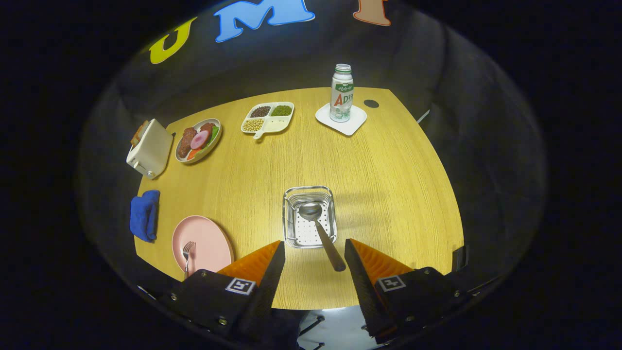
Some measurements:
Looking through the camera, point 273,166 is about 36.4 cm away.
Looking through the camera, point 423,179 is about 32.8 cm away.
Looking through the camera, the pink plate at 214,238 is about 26.5 cm away.
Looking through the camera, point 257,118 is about 43.5 cm away.
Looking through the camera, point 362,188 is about 32.6 cm away.
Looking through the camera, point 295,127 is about 42.8 cm away.
